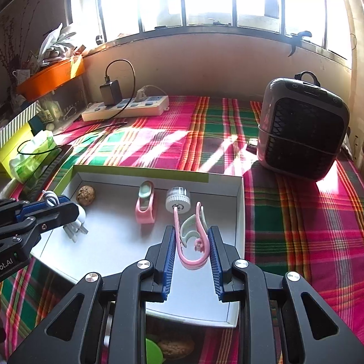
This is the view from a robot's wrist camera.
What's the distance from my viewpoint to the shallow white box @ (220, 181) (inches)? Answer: 7.4 inches
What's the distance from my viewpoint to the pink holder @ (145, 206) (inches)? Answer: 7.2 inches
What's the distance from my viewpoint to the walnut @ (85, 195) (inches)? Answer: 7.8 inches
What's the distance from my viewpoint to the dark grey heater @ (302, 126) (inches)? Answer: 6.1 inches
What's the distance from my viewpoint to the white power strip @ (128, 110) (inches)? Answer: 15.0 inches
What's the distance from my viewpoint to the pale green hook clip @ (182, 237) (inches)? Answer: 4.8 inches
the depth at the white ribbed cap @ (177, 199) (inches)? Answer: 6.9 inches
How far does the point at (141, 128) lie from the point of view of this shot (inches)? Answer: 13.4 inches
